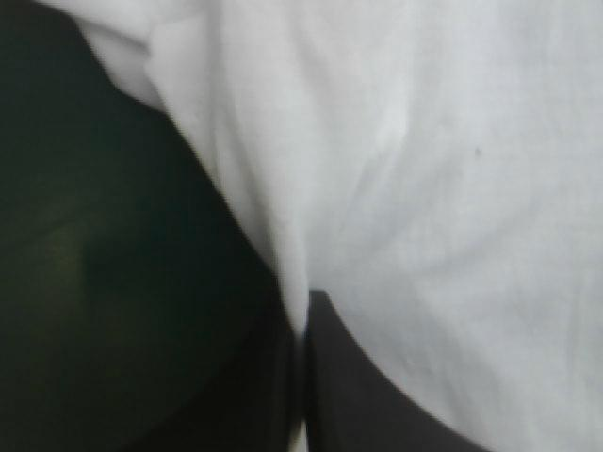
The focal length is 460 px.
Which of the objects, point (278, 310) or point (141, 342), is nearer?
point (278, 310)

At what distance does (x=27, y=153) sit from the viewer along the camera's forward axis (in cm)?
14.7

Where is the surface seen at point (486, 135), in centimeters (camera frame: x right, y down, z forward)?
(6.4, -2.3, 15.9)

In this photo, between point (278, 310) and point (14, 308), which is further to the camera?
point (14, 308)

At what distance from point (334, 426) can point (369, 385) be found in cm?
1.4

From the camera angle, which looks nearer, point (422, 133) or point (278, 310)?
point (278, 310)

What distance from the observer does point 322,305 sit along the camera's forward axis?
10.7cm

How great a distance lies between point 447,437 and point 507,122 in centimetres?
12.7

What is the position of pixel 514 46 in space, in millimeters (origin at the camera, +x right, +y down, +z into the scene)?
(76, -55, 165)

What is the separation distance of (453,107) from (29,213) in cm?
14.0

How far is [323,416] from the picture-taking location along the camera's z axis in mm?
67

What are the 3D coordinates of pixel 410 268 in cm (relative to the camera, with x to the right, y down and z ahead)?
(3.5, 2.1, 14.6)

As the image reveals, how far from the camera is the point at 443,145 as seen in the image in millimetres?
155

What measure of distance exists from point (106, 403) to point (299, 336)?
0.074 meters

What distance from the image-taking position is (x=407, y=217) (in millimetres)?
149

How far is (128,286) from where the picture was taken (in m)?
0.143

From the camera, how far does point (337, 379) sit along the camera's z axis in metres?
0.077

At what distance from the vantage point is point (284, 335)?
0.305 ft

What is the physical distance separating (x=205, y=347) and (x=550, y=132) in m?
0.135

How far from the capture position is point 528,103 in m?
0.163

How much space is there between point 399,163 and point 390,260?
32 millimetres
